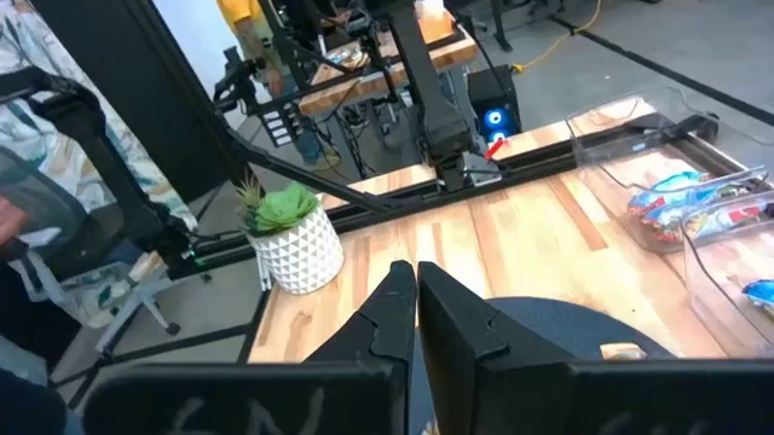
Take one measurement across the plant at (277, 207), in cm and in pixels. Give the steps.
Physical span: about 11.8 cm
Edge pixels: (242, 207), (315, 207)
Span in the image = 315 - 242 = 73 px
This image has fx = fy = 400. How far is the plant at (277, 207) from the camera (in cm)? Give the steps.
Distance = focal length * physical span / span in the image = 400 * 11.8 / 73 = 64.7 cm
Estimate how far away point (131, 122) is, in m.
2.938
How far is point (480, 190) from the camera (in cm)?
71.6
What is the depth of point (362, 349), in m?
0.061
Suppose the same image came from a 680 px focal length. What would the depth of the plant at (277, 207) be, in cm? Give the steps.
Distance = focal length * physical span / span in the image = 680 * 11.8 / 73 = 109.9 cm
